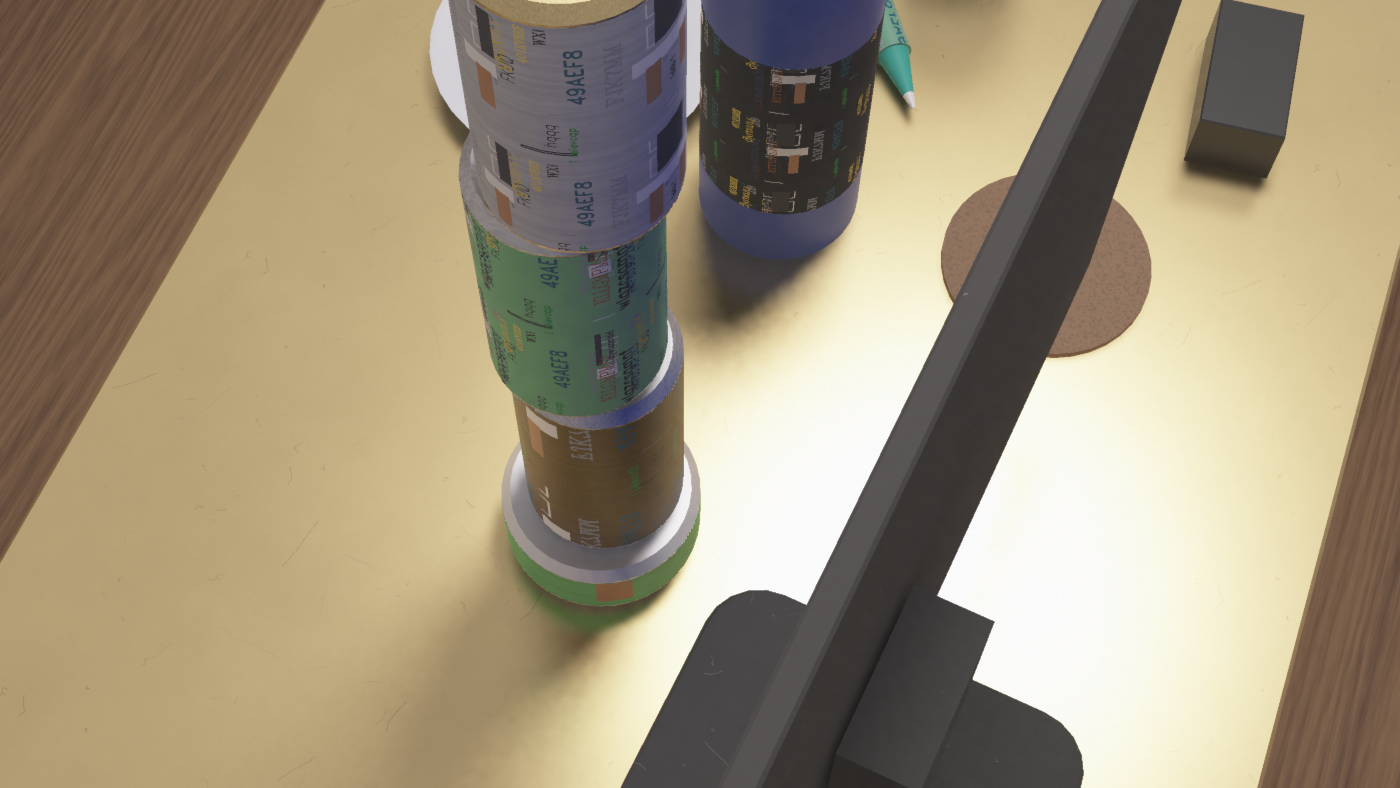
the box at 1244,88 depth from viewpoint (millimetres): 957
the point at 960,785/the point at 947,462 farther from lens: point at 960,785
estimated 3D distance, the box at 1244,88 to the point at 947,462 (millimetres): 497
the point at 1300,126 depth (from camera) (millimetres): 990
the point at 367,32 range from camera (millimetres): 1011
closer to viewer the point at 590,103 vs the point at 715,208: point at 590,103
the point at 763,148 depth from viewpoint (millimetres): 873
distance between the point at 367,32 and the point at 590,103 (millimetres): 485
